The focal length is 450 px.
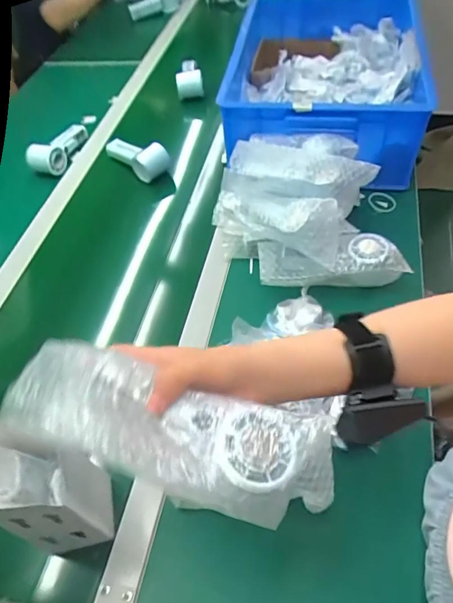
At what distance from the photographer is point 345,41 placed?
979mm

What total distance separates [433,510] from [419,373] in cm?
15.0

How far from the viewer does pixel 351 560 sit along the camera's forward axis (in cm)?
44.8

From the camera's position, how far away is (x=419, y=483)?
0.558 metres

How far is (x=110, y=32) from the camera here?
1.257m

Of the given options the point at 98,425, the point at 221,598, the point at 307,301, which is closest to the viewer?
the point at 98,425

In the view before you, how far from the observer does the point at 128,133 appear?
1559 mm

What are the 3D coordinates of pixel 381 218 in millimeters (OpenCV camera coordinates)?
(280, -150, 808)

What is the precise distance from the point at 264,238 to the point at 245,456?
447 mm

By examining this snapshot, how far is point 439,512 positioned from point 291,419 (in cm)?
20.4

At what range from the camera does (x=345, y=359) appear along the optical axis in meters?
0.353

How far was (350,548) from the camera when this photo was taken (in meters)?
0.453

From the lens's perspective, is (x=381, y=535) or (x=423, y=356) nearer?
(x=423, y=356)

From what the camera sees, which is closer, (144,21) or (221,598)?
(221,598)

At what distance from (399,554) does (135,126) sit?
1456 mm

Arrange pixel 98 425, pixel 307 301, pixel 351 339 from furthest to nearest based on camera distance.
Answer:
pixel 307 301
pixel 351 339
pixel 98 425

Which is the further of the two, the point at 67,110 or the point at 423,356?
the point at 67,110

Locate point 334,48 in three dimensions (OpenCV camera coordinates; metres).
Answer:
(0.248, -0.579, 1.023)

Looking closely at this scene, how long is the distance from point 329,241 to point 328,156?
0.435ft

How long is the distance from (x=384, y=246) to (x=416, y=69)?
1.149ft

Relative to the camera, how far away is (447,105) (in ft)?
6.217

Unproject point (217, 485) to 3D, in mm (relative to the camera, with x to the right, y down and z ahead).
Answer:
(-6, 114, 277)

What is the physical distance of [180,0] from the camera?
129.0 cm
